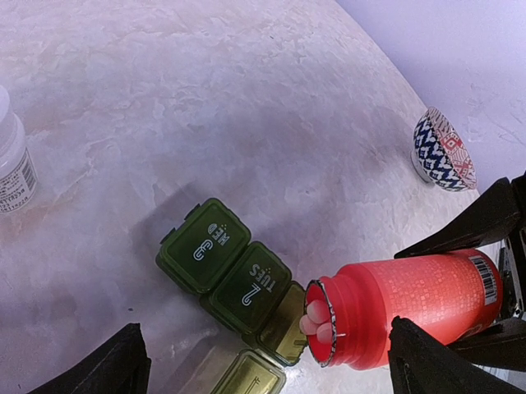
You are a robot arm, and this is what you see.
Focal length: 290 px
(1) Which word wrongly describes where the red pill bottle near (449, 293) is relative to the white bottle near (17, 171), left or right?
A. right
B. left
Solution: B. left
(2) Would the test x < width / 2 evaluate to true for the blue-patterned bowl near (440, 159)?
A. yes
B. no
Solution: B. no
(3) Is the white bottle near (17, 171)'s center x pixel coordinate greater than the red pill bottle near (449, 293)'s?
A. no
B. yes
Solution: A. no
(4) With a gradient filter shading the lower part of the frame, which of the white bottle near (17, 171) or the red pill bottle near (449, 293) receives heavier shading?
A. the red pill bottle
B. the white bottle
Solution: A. the red pill bottle
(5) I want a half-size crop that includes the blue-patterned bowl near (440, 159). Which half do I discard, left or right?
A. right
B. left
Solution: B. left
